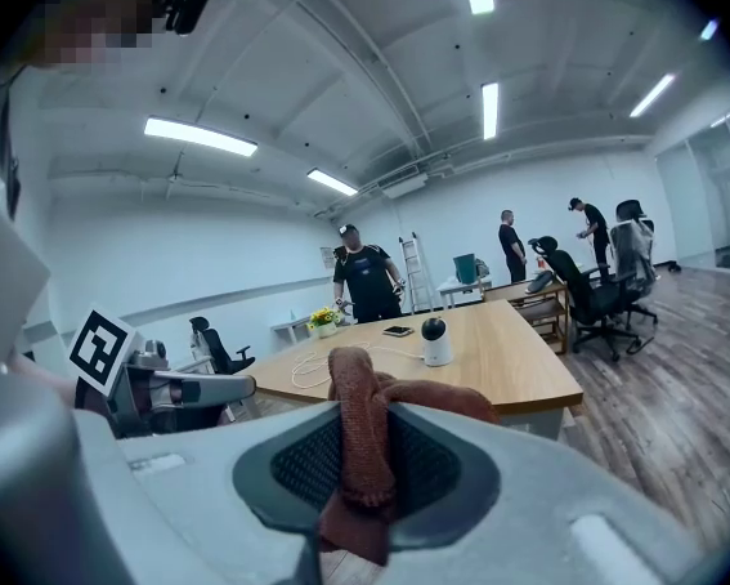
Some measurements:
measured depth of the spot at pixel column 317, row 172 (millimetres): 2598
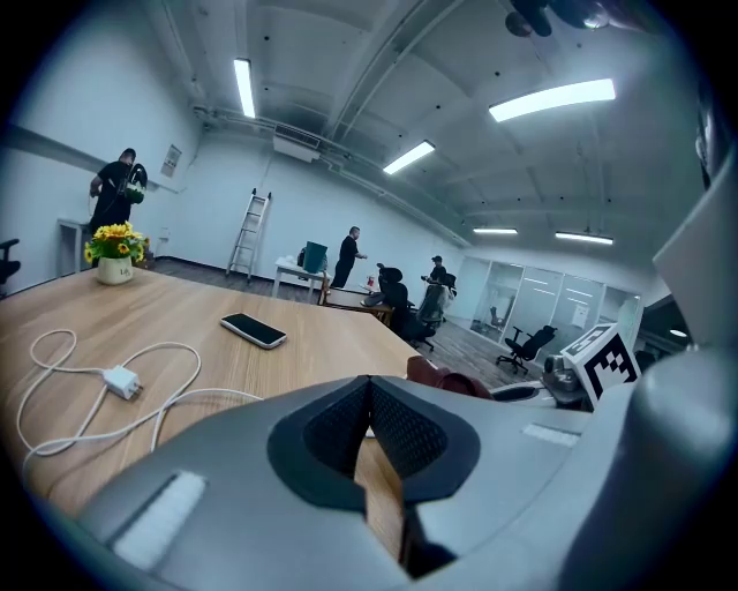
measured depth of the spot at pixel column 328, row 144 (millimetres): 2881
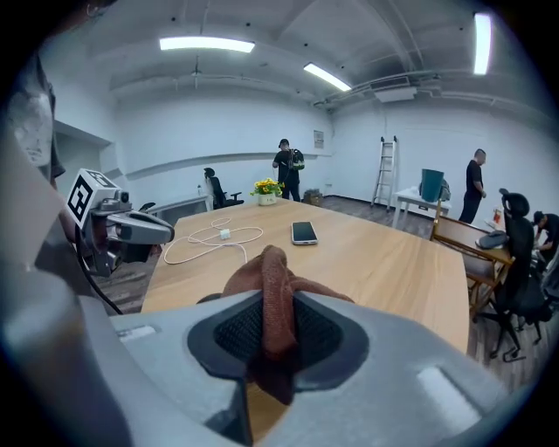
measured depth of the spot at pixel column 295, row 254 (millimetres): 348
